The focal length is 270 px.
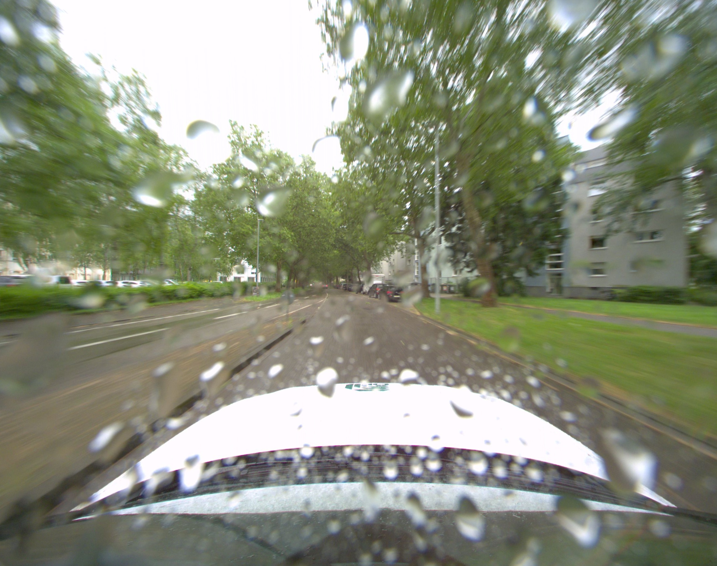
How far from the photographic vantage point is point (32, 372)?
453 cm

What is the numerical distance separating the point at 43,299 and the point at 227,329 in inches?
416

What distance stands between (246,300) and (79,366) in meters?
20.6

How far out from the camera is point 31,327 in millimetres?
9594

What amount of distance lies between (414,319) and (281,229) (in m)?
27.3

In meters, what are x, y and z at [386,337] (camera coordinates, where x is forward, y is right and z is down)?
(7.41, 0.63, 1.52)

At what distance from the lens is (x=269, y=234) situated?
1540 inches

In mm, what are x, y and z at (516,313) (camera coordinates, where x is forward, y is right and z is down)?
(10817, 6186, 1294)

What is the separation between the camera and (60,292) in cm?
1260

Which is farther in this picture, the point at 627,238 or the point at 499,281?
the point at 627,238

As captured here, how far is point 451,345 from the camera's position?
6.36 metres

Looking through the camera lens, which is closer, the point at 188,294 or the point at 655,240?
the point at 188,294

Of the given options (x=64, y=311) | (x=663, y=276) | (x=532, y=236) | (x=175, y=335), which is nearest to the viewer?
(x=175, y=335)

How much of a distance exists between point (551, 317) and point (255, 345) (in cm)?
923

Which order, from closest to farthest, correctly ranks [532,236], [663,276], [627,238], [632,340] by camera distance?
[632,340]
[532,236]
[663,276]
[627,238]

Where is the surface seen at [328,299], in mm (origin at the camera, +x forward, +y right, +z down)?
(23960, -3124, 1646)

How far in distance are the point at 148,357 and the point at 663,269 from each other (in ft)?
120

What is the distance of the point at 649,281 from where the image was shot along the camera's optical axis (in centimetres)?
2483

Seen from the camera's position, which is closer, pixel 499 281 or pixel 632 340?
pixel 632 340

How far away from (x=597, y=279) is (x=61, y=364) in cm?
3704

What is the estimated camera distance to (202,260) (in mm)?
59790

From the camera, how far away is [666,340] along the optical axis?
5.76 meters

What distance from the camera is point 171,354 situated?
5361 mm
